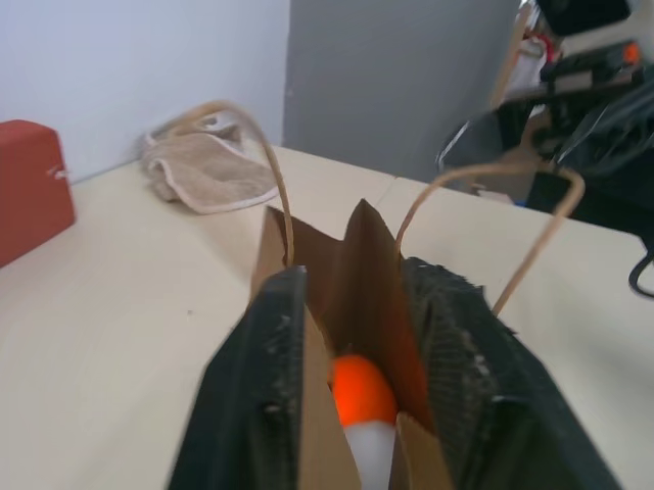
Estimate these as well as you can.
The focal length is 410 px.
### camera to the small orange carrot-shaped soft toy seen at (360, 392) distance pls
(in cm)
It's roughly 28.2 centimetres from the lens.

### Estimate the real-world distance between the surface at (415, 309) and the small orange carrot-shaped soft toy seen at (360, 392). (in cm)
21.3 centimetres

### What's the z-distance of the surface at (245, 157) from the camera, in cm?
It's roughly 65.2 centimetres from the lens.

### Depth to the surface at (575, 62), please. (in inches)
Roughly 7.8 inches from the viewpoint.

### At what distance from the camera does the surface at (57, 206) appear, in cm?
45.9 centimetres from the camera.

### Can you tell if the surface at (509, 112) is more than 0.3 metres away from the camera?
no

